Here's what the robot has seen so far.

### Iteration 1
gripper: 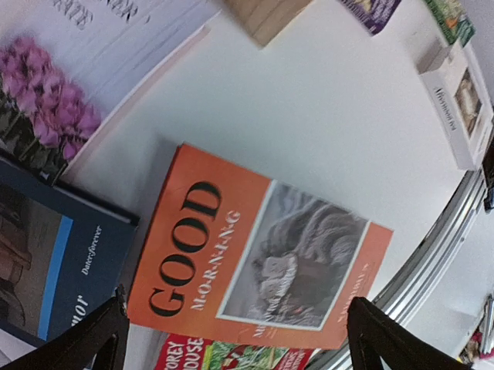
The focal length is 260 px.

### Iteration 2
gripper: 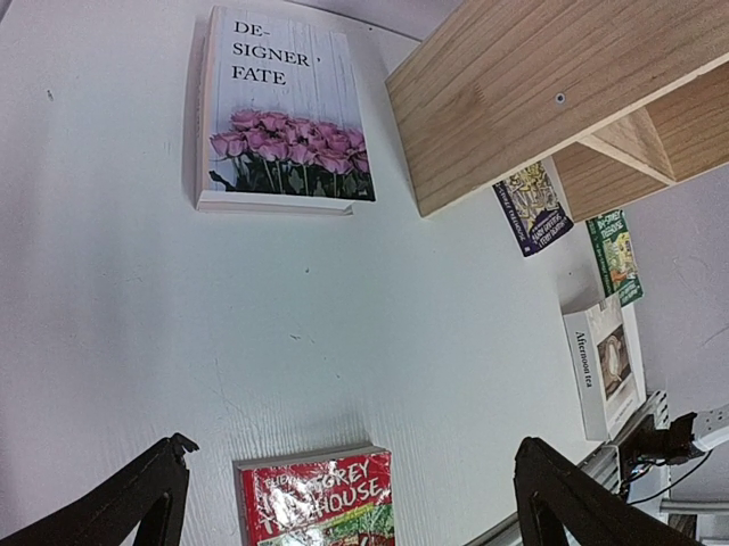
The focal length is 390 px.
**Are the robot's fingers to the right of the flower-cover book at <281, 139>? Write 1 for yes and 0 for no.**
1

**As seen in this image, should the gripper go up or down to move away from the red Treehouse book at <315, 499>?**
up

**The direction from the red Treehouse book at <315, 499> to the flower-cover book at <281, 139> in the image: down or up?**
up

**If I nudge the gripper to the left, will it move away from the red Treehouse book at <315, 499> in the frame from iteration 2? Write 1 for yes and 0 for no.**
0

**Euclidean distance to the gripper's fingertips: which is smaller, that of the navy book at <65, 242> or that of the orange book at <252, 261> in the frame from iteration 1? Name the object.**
the orange book

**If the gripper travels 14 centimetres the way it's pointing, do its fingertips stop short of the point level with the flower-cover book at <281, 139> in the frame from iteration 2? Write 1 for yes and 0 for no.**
1

